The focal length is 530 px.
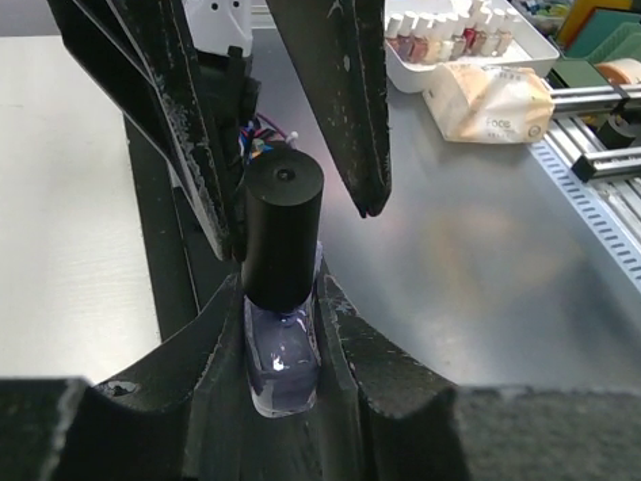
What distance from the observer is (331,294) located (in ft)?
0.424

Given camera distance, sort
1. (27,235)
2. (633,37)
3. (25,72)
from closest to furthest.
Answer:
(27,235) → (25,72) → (633,37)

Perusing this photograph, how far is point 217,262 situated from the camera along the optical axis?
50.2 centimetres

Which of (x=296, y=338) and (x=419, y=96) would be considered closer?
(x=296, y=338)

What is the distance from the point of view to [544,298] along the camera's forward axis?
562 millimetres

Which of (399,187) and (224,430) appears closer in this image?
(224,430)

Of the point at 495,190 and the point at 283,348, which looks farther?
the point at 495,190

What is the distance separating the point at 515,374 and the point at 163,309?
1.067 feet

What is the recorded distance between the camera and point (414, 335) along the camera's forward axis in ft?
1.639

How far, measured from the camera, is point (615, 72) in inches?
84.28

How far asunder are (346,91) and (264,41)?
68.1 centimetres

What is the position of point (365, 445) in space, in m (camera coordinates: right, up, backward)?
(0.005, -0.023, -0.061)

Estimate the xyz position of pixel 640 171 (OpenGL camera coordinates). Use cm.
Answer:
(41.9, 9.1, -71.7)

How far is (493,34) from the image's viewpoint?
798mm

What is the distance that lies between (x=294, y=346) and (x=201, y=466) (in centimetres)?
5.1

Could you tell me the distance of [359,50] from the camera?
107 millimetres

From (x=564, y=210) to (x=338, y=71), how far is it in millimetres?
612

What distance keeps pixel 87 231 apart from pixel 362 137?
448 millimetres

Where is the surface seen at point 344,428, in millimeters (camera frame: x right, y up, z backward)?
(4, -28, -81)

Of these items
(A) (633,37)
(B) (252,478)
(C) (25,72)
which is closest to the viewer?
(B) (252,478)

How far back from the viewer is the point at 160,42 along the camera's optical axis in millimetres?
94

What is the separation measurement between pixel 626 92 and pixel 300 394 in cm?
86.5

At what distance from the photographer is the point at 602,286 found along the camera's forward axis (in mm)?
592
